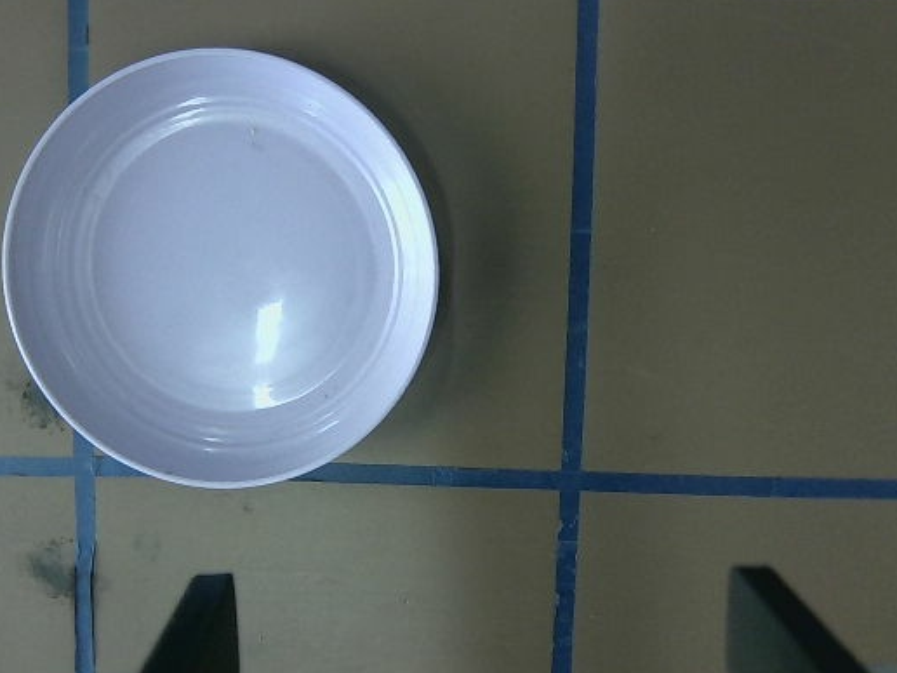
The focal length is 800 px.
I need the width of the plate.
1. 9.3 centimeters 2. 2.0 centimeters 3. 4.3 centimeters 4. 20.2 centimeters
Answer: 4
